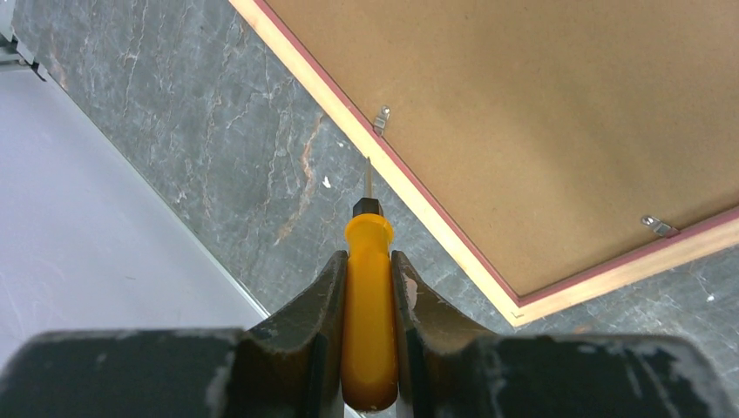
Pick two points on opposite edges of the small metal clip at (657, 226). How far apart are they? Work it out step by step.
Physical size ≈ 2.1 cm
Endpoints: (641, 218), (673, 235)
Size in pixels = sqrt((673 - 641)^2 + (235 - 218)^2) = 36 px
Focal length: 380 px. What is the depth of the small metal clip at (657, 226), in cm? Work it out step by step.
Depth = focal length * physical size / size in pixels = 380 * 2.1 / 36 = 22.2 cm
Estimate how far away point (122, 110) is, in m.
0.371
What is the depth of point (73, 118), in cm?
42.4
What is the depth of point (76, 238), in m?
0.391
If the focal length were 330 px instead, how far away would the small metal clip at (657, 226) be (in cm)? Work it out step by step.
Depth = focal length * physical size / size in pixels = 330 * 2.1 / 36 = 19.2 cm
